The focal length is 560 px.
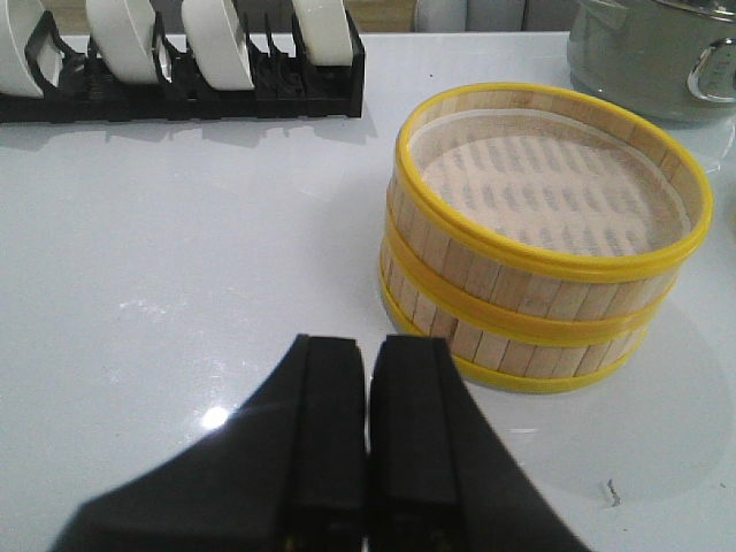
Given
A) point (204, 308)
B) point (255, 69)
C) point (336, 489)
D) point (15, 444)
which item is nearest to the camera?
point (336, 489)

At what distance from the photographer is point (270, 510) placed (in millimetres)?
66

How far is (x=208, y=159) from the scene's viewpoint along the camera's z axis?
582mm

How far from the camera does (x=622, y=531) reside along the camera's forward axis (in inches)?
13.45

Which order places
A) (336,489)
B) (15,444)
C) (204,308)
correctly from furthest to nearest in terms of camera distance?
(204,308) > (15,444) > (336,489)

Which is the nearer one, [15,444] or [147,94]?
[15,444]

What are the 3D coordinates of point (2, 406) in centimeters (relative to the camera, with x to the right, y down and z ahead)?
(-23.7, 10.1, 36.7)

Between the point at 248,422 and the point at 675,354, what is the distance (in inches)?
17.54

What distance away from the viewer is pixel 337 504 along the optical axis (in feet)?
0.235

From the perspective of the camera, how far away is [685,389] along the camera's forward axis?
0.420m

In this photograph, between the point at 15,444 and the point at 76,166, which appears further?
the point at 76,166

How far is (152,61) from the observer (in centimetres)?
59.8

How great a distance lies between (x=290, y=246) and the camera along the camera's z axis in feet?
1.632

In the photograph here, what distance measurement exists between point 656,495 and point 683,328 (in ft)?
0.515

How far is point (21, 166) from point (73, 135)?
64 millimetres

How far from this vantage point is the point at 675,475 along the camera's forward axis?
0.370 meters

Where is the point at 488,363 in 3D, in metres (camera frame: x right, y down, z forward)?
(0.084, 0.079, 0.396)

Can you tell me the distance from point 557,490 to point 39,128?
1.937 feet

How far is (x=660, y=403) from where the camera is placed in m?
0.410

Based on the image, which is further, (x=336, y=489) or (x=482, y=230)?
(x=482, y=230)

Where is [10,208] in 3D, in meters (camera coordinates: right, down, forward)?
(-0.316, -0.037, 0.502)

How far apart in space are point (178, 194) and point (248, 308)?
162 mm

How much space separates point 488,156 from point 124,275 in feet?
1.015
